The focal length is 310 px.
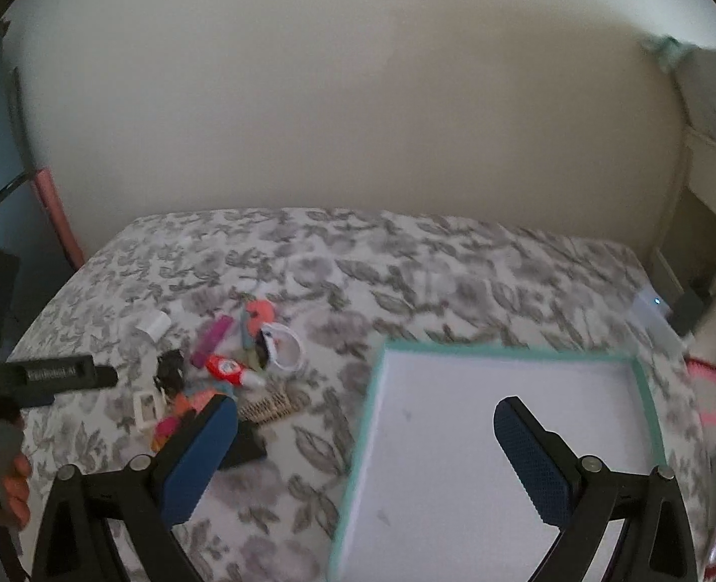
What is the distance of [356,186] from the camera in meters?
0.57

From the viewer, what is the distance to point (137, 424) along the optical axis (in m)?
0.24

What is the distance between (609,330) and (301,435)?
0.38 meters

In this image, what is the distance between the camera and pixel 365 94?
457 mm

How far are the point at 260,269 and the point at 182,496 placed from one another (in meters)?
0.41

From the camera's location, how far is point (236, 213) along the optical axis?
0.63 metres

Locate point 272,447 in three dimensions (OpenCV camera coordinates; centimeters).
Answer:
(-7.9, 14.1, 24.9)

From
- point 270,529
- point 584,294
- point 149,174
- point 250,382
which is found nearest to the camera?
point 270,529

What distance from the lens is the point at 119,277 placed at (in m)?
0.51

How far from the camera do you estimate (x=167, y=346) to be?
13.97 inches

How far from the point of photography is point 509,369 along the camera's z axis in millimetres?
275

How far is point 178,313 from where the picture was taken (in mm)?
397

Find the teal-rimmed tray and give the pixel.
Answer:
[644, 385]

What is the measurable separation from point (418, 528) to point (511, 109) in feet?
1.85

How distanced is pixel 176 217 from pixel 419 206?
1.966ft

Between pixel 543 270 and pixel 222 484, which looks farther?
pixel 543 270

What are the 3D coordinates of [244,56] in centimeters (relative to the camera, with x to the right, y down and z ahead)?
(-22.5, -46.5, 45.0)

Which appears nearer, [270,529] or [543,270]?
[270,529]
